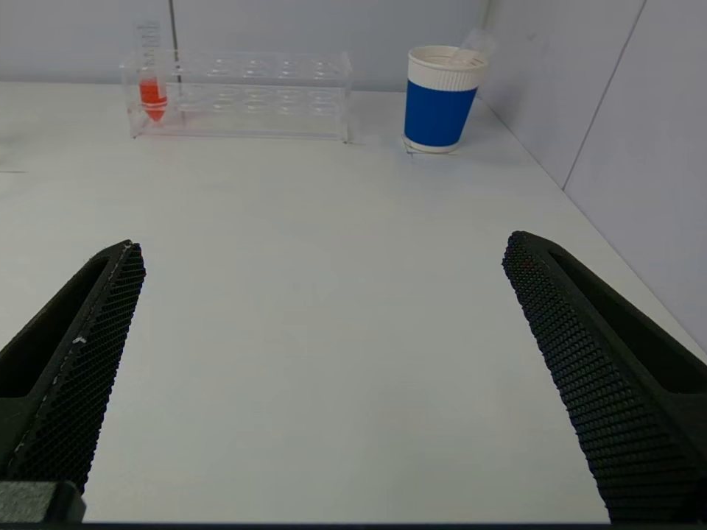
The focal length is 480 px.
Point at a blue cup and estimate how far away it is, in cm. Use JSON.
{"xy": [442, 82], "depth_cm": 45.3}
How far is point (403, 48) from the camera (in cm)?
64.2
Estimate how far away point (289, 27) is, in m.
0.626
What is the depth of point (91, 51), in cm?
64.8
